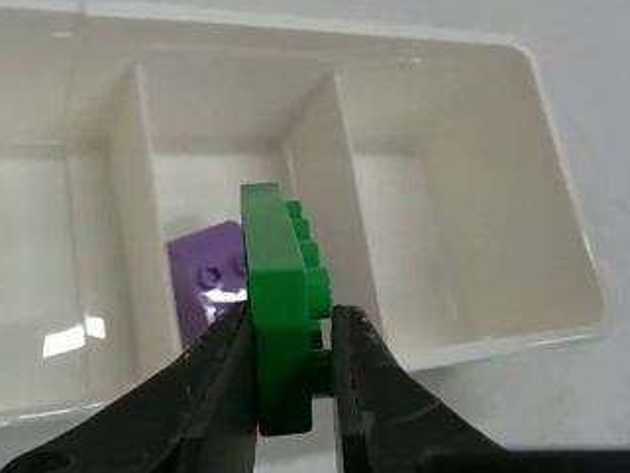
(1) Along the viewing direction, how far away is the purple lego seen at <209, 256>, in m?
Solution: 0.307 metres
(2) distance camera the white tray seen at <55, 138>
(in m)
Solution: 0.334 metres
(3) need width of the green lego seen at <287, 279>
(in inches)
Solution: 0.6 inches
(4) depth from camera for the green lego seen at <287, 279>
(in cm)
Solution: 13.3 centimetres
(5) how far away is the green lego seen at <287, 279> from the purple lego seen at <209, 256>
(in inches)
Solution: 7.1 inches
